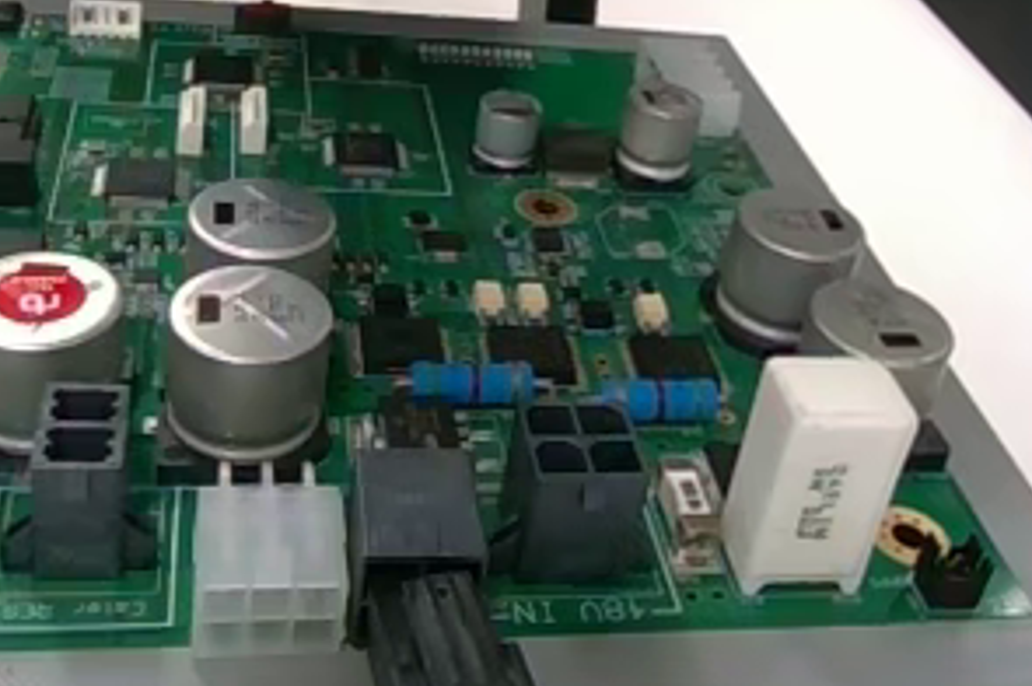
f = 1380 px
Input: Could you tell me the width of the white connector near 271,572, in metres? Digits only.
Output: 0.014
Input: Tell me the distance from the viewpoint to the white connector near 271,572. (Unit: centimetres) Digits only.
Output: 12.5
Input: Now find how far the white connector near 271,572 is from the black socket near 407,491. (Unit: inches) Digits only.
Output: 0.6
